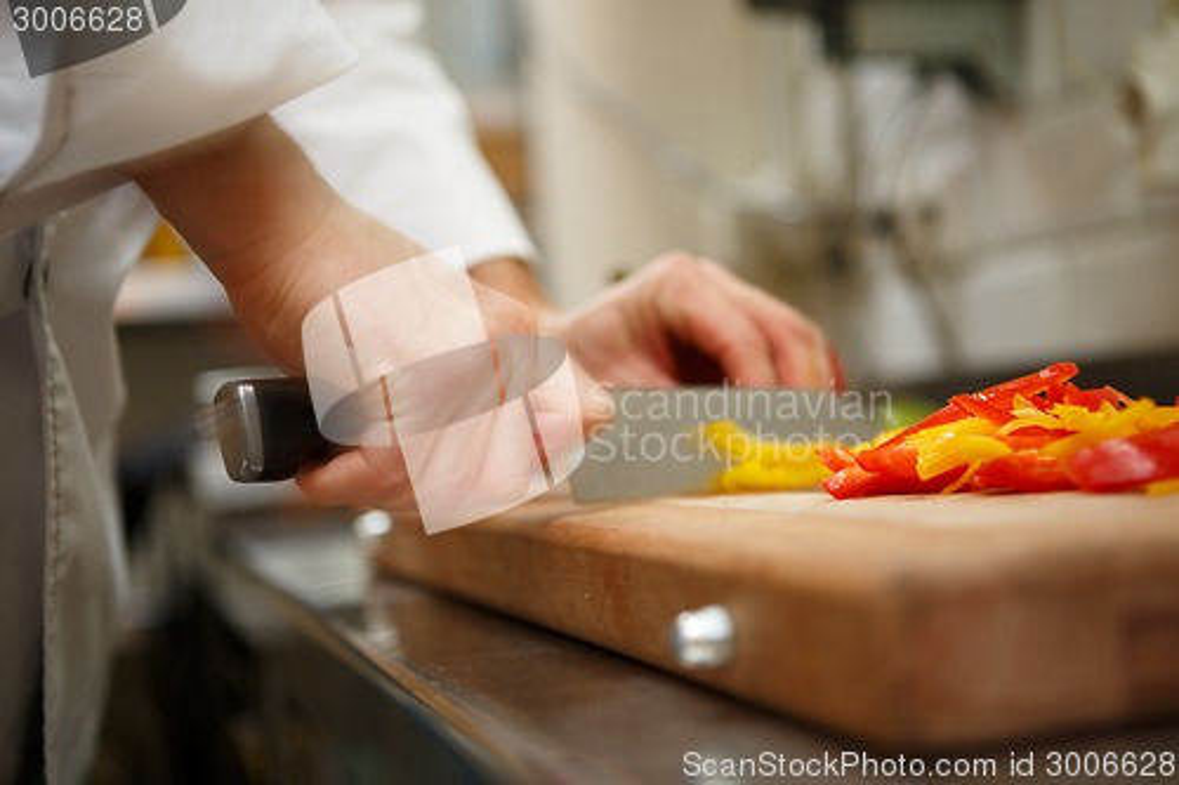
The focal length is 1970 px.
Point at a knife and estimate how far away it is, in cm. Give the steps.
Pixel: (609, 453)
Opposite edges: (218, 434), (887, 420)
Size in the image = sqrt((887 - 218)^2 + (434 - 420)^2) = 669 px
True size: about 26.4 cm
Distance = focal length * true size / size in the image = 1970 * 26.4 / 669 = 77.7 cm
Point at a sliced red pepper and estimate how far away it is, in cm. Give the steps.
Pixel: (1026, 385)
Opposite edges: (975, 399), (1078, 368)
Size in the image = sqrt((1078 - 975)^2 + (399 - 368)^2) = 108 px
True size: about 3.9 cm
Distance = focal length * true size / size in the image = 1970 * 3.9 / 108 = 71.1 cm
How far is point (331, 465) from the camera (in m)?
0.685
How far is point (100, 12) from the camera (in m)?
0.663
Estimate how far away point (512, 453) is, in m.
0.689
